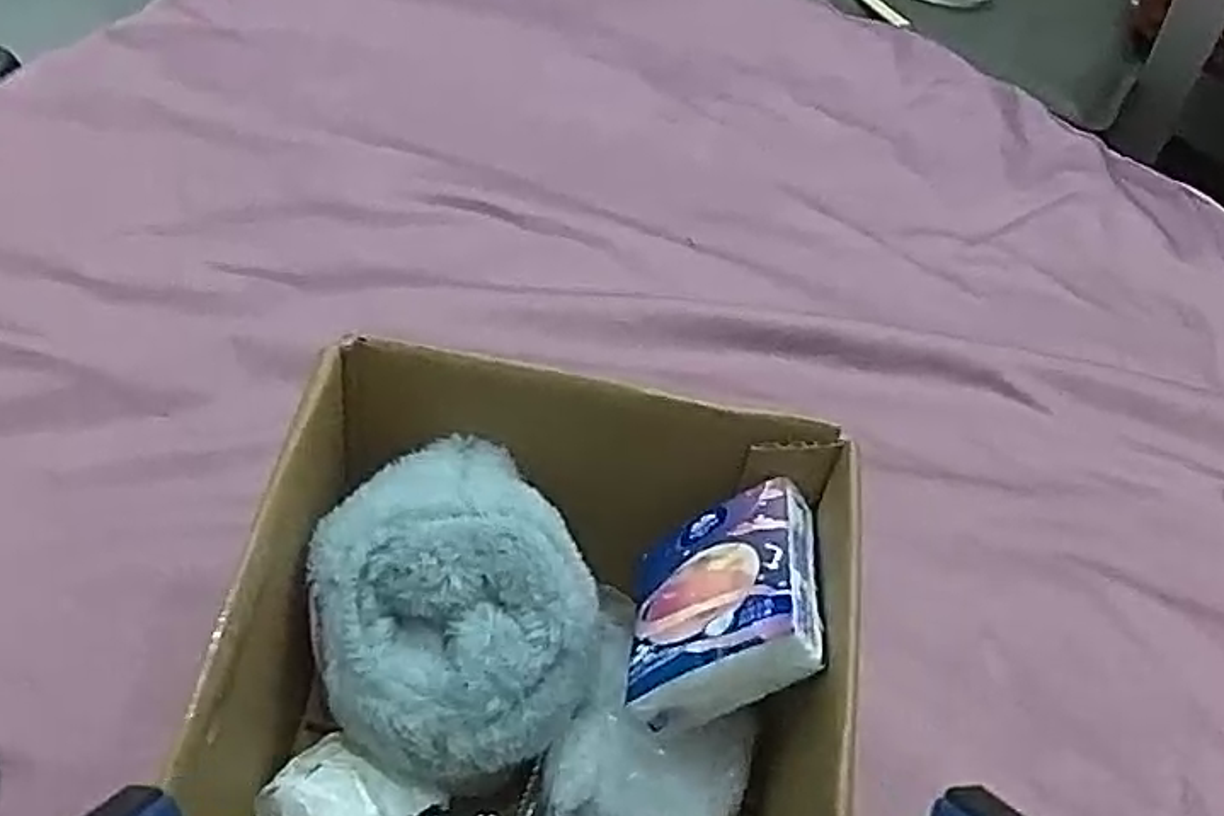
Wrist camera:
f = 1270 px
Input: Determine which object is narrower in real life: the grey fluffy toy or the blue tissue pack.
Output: blue tissue pack
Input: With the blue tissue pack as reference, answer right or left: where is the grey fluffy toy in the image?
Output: left
